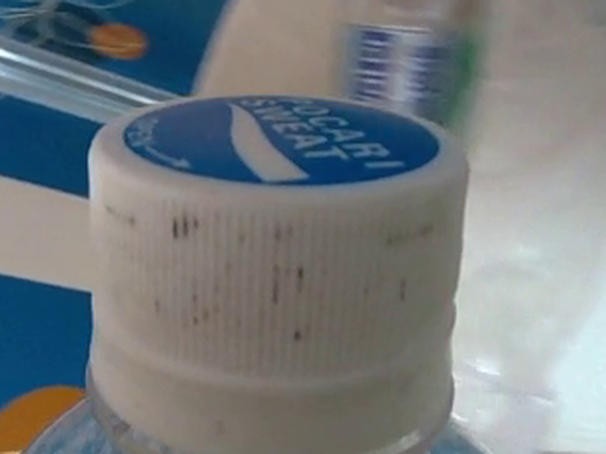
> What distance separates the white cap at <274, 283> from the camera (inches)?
Somewhere near 2.5 inches.
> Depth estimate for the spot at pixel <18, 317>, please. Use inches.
The camera is 31.0 inches from the spot at pixel <18, 317>.
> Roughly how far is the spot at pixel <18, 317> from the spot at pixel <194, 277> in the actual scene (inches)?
Estimated: 30.8 inches.
